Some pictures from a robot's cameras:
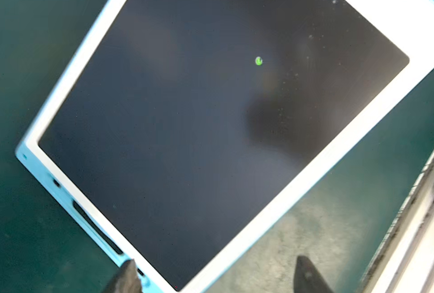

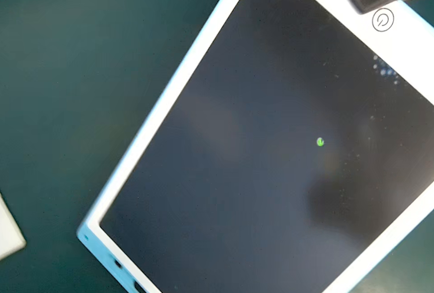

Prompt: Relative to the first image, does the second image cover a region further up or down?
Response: up

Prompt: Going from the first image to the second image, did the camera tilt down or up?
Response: up

